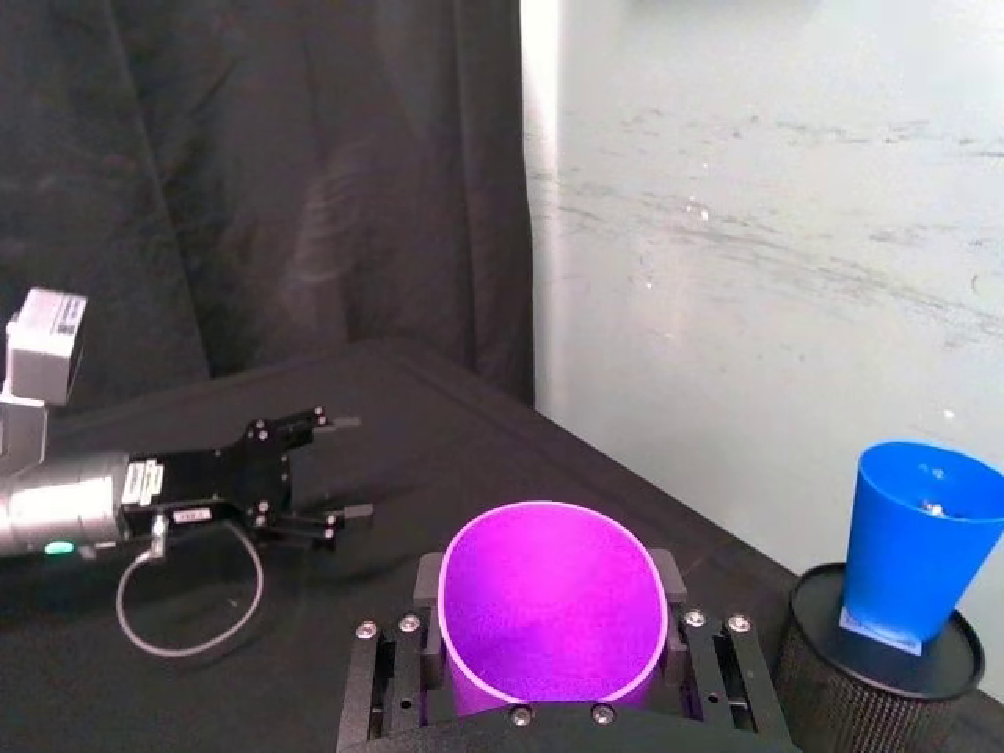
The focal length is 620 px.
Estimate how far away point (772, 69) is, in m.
0.64
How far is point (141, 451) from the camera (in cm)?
65.6
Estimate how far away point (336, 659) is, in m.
0.41
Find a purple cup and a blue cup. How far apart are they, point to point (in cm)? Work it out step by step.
Purple cup: at (552, 596), depth ~ 16.8 cm
Blue cup: at (921, 537), depth ~ 26.4 cm
Gap across the image ~ 16.8 cm
Depth gap = 26.4 - 16.8 = 9.6 cm
Total distance = sqrt(gap across the image**2 + depth gap**2) = sqrt(16.8**2 + 9.6**2) = 19.3 cm
